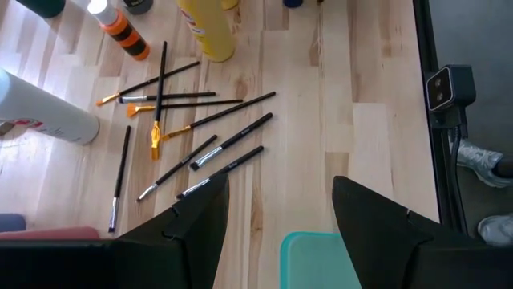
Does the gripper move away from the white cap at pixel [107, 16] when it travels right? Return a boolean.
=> true
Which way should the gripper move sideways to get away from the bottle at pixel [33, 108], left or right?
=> right
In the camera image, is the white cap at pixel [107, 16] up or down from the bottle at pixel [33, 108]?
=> up
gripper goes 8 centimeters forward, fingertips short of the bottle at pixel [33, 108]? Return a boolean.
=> true
